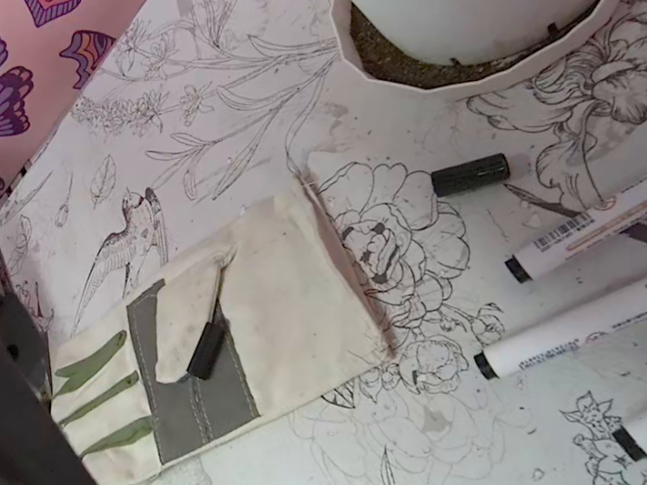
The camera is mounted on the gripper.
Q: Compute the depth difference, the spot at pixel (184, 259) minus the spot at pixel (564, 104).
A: Depth difference is 7.6cm.
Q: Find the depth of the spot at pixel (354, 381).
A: About 37.3cm from the camera.
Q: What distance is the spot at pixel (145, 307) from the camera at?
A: Roughly 45.3cm from the viewpoint.
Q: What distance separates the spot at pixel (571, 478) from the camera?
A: The spot at pixel (571, 478) sits about 31.9cm away.
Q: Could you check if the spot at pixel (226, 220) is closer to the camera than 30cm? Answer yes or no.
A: No
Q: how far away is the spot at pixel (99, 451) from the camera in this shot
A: About 42.5cm.
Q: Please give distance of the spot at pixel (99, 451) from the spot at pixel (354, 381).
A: Looks like 19.1cm.
